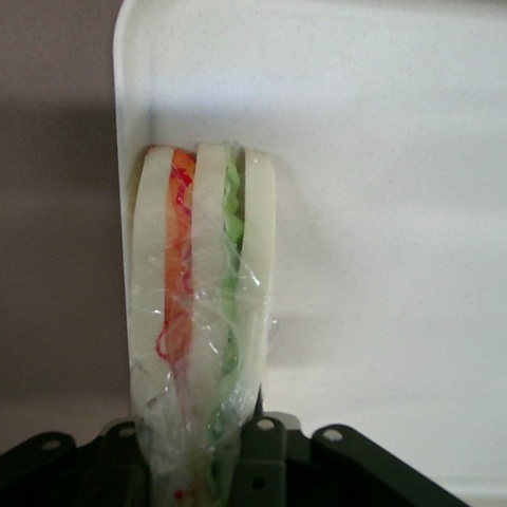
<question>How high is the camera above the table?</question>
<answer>around 17.6 cm</answer>
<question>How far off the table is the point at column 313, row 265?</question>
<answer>around 0.0 cm</answer>
